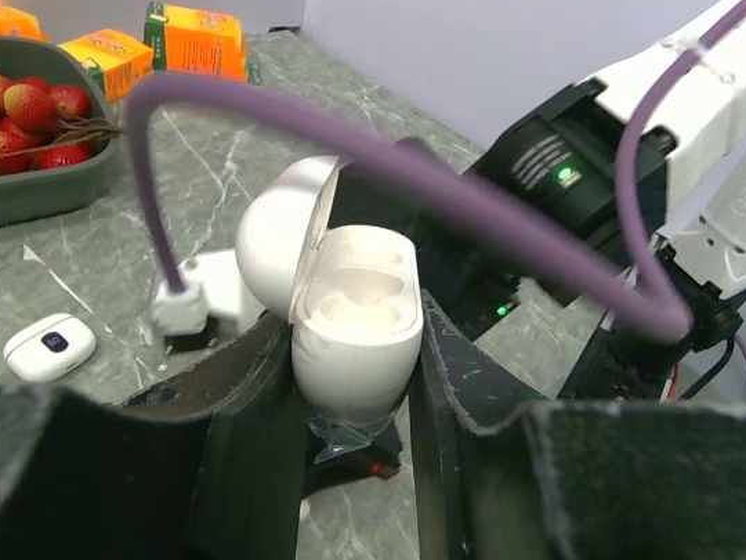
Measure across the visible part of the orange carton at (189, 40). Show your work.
Actual size ≈ 12.9 cm
Edges: (144, 34), (244, 48)
Apparent size = √((244 − 144)² + (48 − 34)²) = 101 px
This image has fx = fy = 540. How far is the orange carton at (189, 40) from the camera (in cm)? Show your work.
Depth = focal length × actual size / apparent size = 540 × 12.9 / 101 = 69.0 cm
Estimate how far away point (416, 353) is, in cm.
10.1
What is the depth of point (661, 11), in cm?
66.9
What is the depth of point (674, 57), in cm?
25.1
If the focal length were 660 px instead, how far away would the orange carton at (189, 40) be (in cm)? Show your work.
Depth = focal length × actual size / apparent size = 660 × 12.9 / 101 = 84.3 cm
